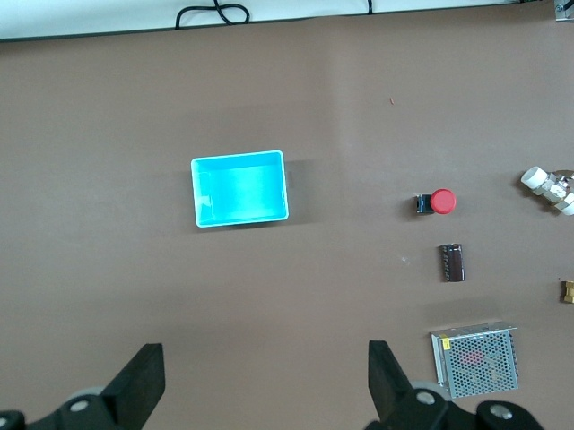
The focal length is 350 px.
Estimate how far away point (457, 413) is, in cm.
10.4
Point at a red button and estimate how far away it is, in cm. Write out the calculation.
Position in the image: (443, 199)
Edges: (430, 201), (456, 201)
Size in the image = 456 - 430 = 26 px
Real size: about 3.8 cm
Depth = focal length * real size / size in the image = 350 * 3.8 / 26 = 51.2 cm
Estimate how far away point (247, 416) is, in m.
0.600
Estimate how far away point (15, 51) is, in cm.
61.8
